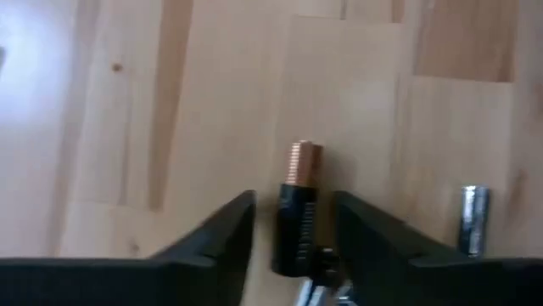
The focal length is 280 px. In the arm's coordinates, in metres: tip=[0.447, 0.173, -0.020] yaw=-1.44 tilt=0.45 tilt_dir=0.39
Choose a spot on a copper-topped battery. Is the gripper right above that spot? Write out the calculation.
Copper-topped battery: pixel (306, 152)
Where the gripper would land: (298, 203)
Error right in the image ≈ 0.003 m
Error up in the image ≈ 0.019 m
Image right, in the arm's axes = (cos(yaw), sin(yaw)) = (cos(-1.44), sin(-1.44)) = (0.130, -0.991)
Image up, in the arm's axes = (-sin(yaw), cos(yaw)) = (0.991, 0.130)
Move = error right * image right + error up * image up = 0.003 * (0.130, -0.991) + 0.019 * (0.991, 0.130) = (0.019, -0.001) m
Goal = tip + move = (0.447, 0.173) + (0.019, -0.001) = (0.466, 0.172) m
Length of the move = sqrt(0.019^2 + (-0.001)^2) = 0.019 m
Lined up (within 0.02 m)? 0.019 < 0.02, so yes
